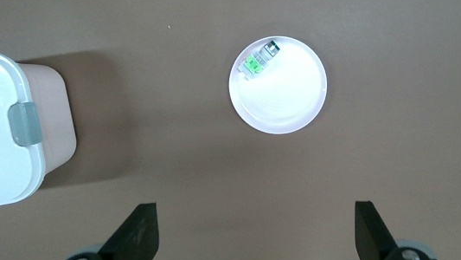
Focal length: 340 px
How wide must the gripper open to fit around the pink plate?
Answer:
Just about 0.185 m.
